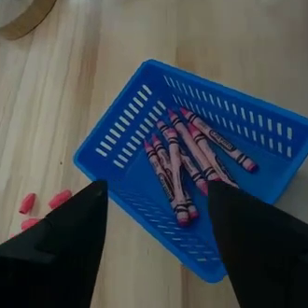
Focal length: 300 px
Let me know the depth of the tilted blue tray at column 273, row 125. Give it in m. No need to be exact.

0.20 meters

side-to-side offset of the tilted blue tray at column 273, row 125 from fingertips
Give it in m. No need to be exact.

Right 0.08 meters

